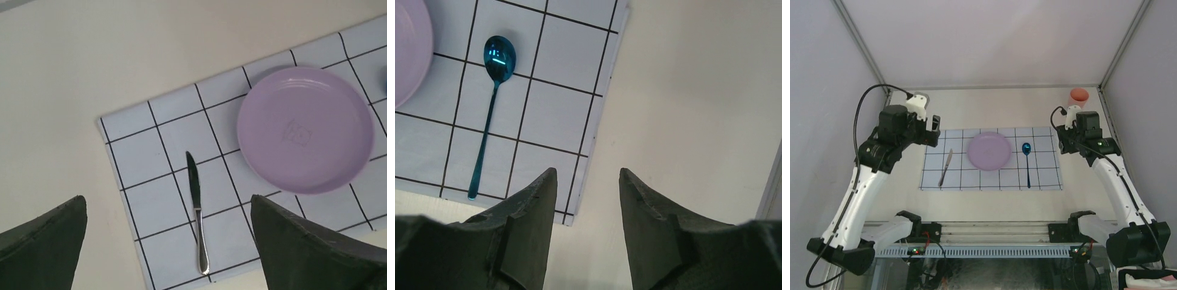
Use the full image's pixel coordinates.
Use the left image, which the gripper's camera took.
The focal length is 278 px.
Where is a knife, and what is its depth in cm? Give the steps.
Position in the image: (198, 211)
Edges: (190, 153), (205, 275)
Apparent span = √((205 − 190)² + (275 − 153)²) = 123 px
True span ≈ 18.7 cm
Distance from the camera = focal length × true span / apparent span = 278 × 18.7 / 123 = 42.3 cm
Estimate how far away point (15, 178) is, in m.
0.467
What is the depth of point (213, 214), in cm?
42.6
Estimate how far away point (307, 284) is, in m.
0.089
